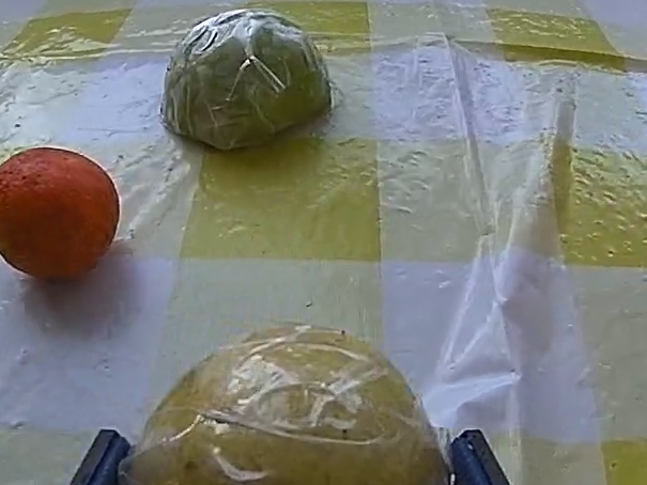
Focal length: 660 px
Should the camera swing left or right to carry the orange at 51,213 away from the centre of the view?
Right
If the image were rotated 180 degrees in its own plane, which side of the green wrapped half fruit at 247,81 would the orange at 51,213 be on, right or left?
Right
